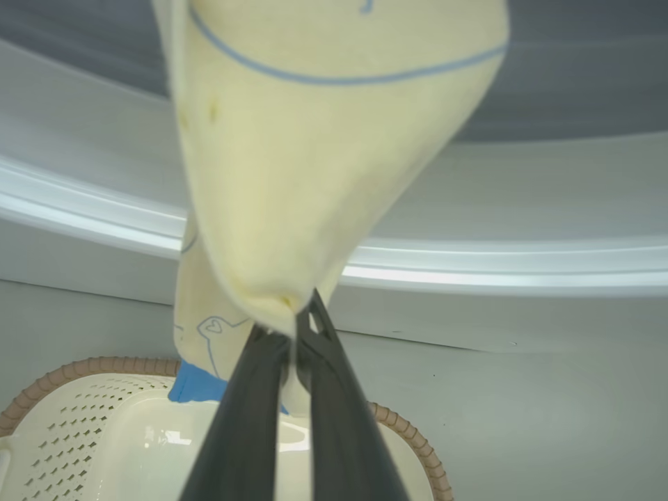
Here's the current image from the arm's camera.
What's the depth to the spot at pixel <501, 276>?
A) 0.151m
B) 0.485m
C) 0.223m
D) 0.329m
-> A) 0.151m
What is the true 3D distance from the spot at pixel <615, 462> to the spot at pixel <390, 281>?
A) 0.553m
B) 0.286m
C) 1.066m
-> A) 0.553m
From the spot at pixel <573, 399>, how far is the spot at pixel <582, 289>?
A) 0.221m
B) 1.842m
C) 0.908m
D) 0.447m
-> D) 0.447m
